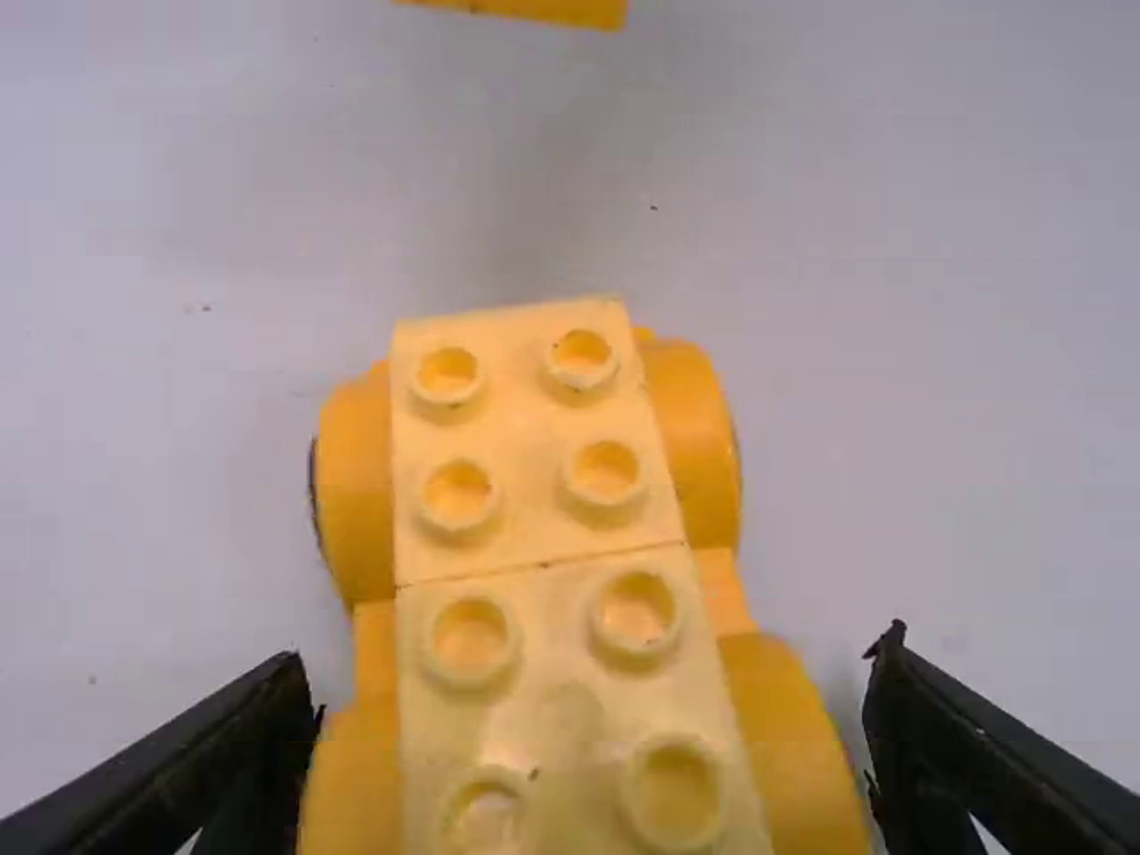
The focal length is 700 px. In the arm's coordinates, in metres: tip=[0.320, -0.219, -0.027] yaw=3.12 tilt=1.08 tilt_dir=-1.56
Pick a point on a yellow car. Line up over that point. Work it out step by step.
Yellow car: pixel (554, 561)
Going straight down, the gripper lands at: (588, 686)
Error right in the picture ≈ -0.002 m
Error up in the picture ≈ 0.004 m
Picture right, in the arm's axes = (cos(yaw), sin(yaw)) = (cos(3.12), sin(3.12)) = (-1.000, 0.022)
Picture up, in the arm's axes = (-sin(yaw), cos(yaw)) = (-0.022, -1.000)
Move = error right × picture right + error up × picture up = -0.002 × (-1.000, 0.022) + 0.004 × (-0.022, -1.000) = (0.002, -0.004) m
Target = tip + move = (0.320, -0.219) + (0.002, -0.004) = (0.322, -0.223) m
Distance to move = √(0.002² + (-0.004)²) = 0.004 m
Lined up to begin with (within 0.02 m)? 0.004 < 0.02, so yes
